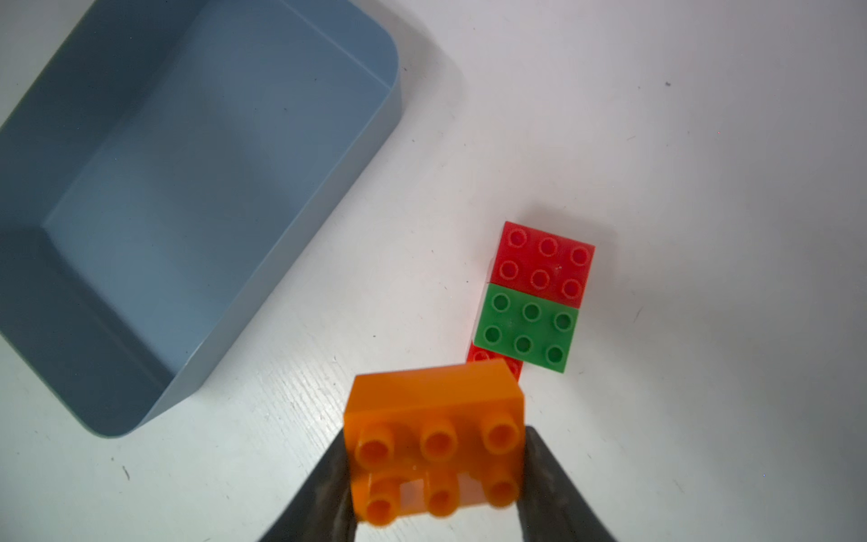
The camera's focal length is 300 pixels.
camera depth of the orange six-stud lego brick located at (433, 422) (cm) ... 7
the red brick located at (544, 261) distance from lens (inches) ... 6
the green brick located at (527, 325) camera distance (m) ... 0.16
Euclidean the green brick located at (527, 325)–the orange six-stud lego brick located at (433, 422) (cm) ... 10
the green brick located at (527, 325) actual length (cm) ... 5
